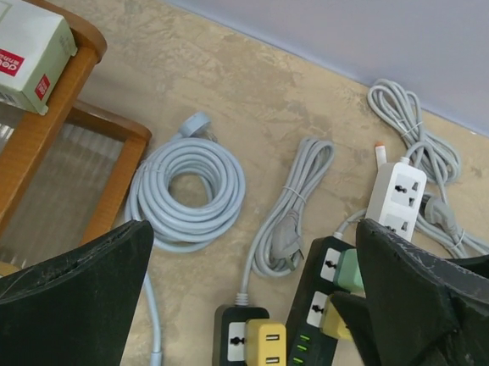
To slide the green plug @ (349, 281) away from the centre of the photo, which side of it should I push, left or right?
left
Pushing the yellow plug @ (264, 329) in a straight line until it touches the green plug @ (349, 281): which way does the yellow plug @ (264, 329) travel in the camera's view, right or left?
right
Suppose the picture were reflected as in a mirror. Where would the black power strip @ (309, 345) sit relative to the gripper, left or right?
left
